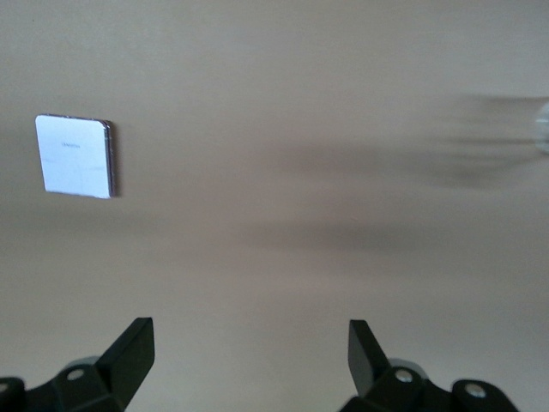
**Question:** Let's figure out how wide the phone is. A rough figure will do.
**Answer:** 80 millimetres

**Question:** So how far away from us is the phone in this picture? A rough figure will do.
**Answer:** 363 millimetres

